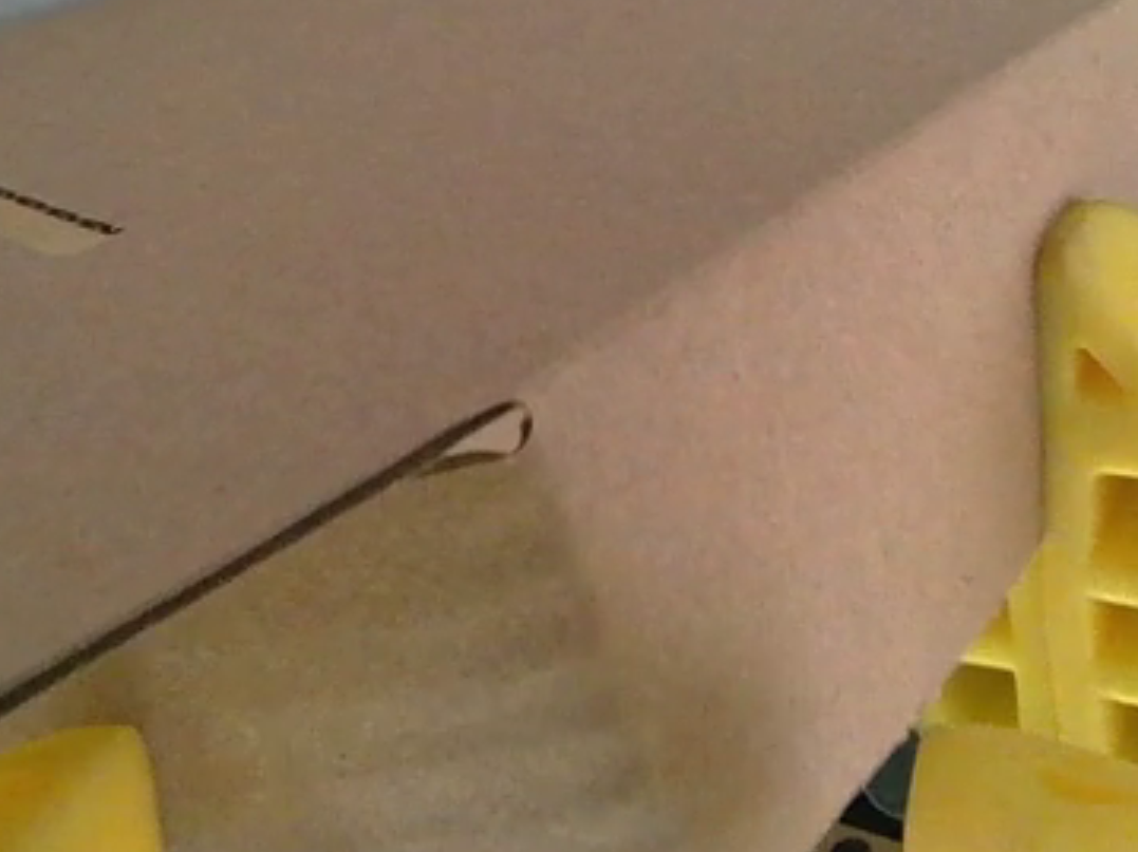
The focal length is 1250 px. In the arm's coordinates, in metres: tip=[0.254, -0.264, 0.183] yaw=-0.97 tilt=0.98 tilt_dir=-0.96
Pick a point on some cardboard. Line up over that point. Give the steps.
Cardboard: pixel (676, 147)
Where the gripper would land: (533, 784)
Error right in the image ≈ 0.038 m
Error up in the image ≈ 0.038 m
Image right, in the arm's axes = (cos(yaw), sin(yaw)) = (cos(-0.97), sin(-0.97)) = (0.565, -0.825)
Image up, in the arm's axes = (-sin(yaw), cos(yaw)) = (0.825, 0.565)
Move = error right × image right + error up × image up = 0.038 × (0.565, -0.825) + 0.038 × (0.825, 0.565) = (0.053, -0.010) m
New position = tip + move = (0.254, -0.264) + (0.053, -0.010) = (0.307, -0.274) m
Length of the move = √(0.053² + (-0.010)²) = 0.054 m
Lined up before moving (within 0.02 m)? 0.054 ≥ 0.02, so no
